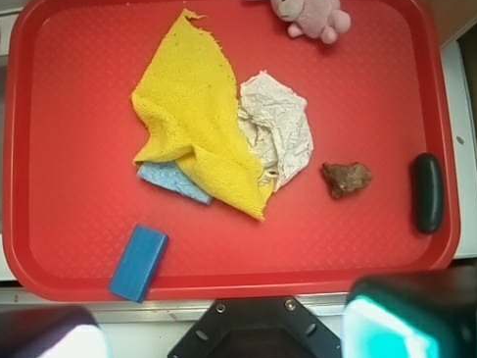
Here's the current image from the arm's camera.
[request] how far away is the pink bunny at (305, 5) from the camera in this shot
(in centimetres)
[reply] ~29.6 centimeters
[request] With the gripper opened to 4.2 centimeters, will the dark teal capsule at (427, 192) fit between the fingers? Answer yes or no.
[reply] yes
[request] I want to know how far the yellow cloth at (195, 118) is from the pink bunny at (305, 5). (in centimetres)
[reply] ~15.1 centimeters
[request] At what distance from the camera does the pale blue sponge at (167, 179) appear? (in centimetres)
[reply] ~29.4 centimeters
[request] how far between the pale blue sponge at (167, 179) and the dark teal capsule at (427, 192)
(in centimetres)
[reply] ~23.9 centimeters
